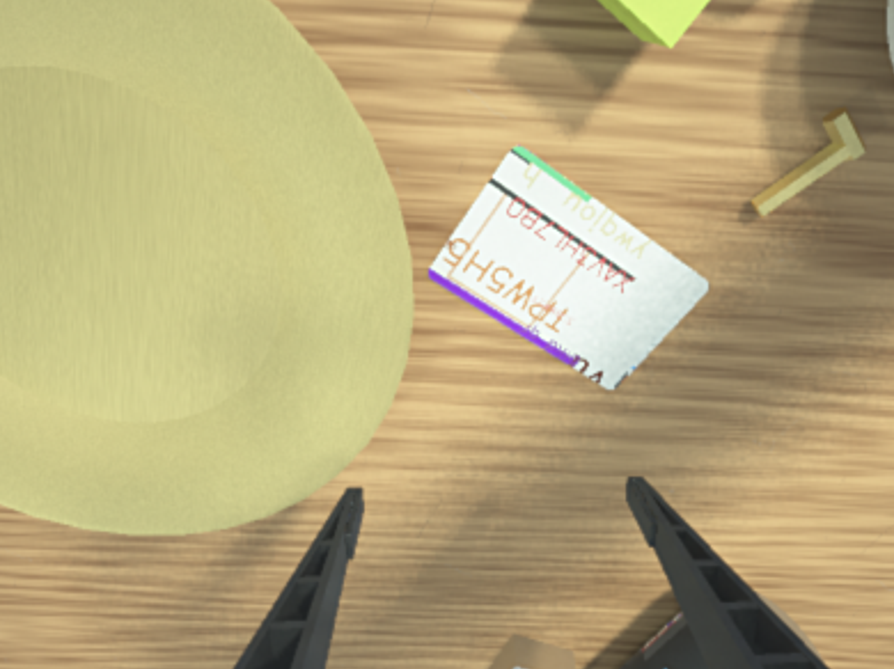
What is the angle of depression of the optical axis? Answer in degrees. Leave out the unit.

63

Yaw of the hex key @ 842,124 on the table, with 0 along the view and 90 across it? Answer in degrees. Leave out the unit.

45

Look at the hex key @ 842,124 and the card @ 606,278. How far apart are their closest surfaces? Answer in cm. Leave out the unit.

2.7

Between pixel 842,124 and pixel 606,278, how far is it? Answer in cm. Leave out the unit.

8.3

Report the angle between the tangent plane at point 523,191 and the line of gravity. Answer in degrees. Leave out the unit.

90

